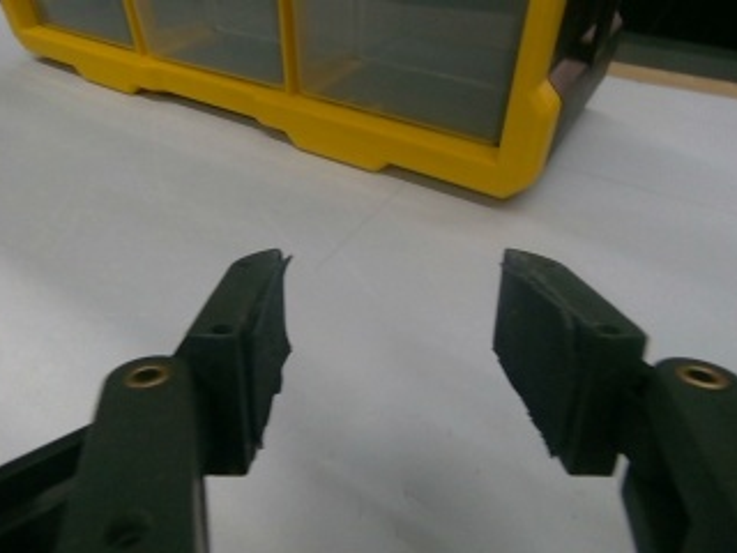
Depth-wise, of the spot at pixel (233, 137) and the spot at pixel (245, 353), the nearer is the spot at pixel (245, 353).
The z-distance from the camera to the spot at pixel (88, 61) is 32.7 centimeters.
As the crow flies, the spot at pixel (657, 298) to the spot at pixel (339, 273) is 12.2 centimeters.
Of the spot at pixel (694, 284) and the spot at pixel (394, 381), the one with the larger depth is the spot at pixel (694, 284).
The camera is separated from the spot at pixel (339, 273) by 20.1 centimeters.
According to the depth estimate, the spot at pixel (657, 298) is 19.4 centimeters from the camera.
